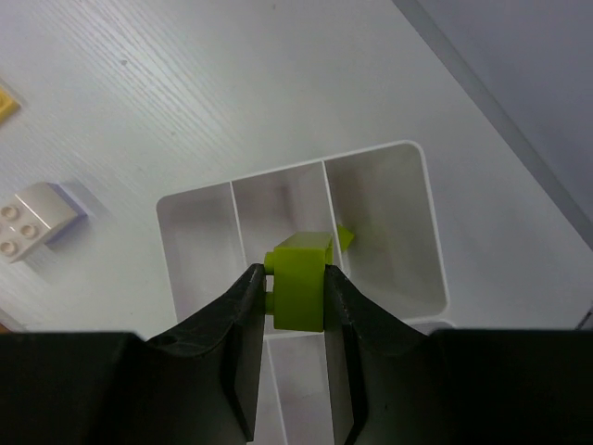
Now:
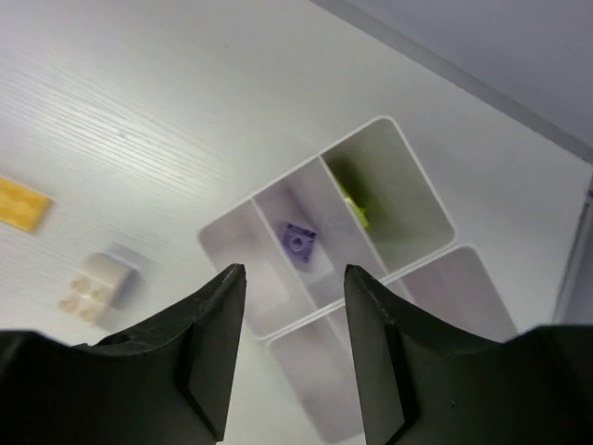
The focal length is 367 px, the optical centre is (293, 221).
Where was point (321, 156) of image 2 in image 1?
[324, 162]
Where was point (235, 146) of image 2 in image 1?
[242, 119]
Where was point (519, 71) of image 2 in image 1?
[573, 146]
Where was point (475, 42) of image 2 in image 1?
[539, 98]
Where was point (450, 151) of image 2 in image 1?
[470, 205]
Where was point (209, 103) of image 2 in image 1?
[231, 62]
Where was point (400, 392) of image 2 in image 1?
on the gripper
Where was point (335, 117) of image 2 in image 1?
[362, 125]
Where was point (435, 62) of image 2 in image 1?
[487, 105]
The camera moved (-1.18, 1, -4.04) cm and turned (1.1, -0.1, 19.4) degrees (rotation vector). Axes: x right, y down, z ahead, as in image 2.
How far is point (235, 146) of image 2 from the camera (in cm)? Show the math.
In image 1: (242, 119)
Lens distortion: small
Corrected for the turn = (242, 119) rotated by (-1.1, 0.1, -19.4) degrees = (213, 149)
Parallax in x = 213 - 235 = -22 px
Pixels from centre = 213 - 293 = -80 px
Depth = (focal length × move right - pixels from centre × move ahead) / parallax = (367 × (-1.18) - (-80) × (-4.04)) / (-22) = (-433.06 - 323.2) / (-22) = -756.26 / (-22) = 34.4 cm
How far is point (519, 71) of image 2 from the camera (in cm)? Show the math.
In image 1: (573, 146)
Lens distortion: small
Corrected for the turn = (573, 146) rotated by (-1.1, 0.1, -19.4) degrees = (533, 65)
Parallax in x = 533 - 519 = 14 px
Pixels from centre = 533 - 293 = 240 px
Depth = (focal length × move right - pixels from centre × move ahead) / parallax = (367 × (-1.18) - 240 × (-4.04)) / 14 = (-433.06 - (-969.6)) / 14 = 536.54 / 14 = 38.3 cm
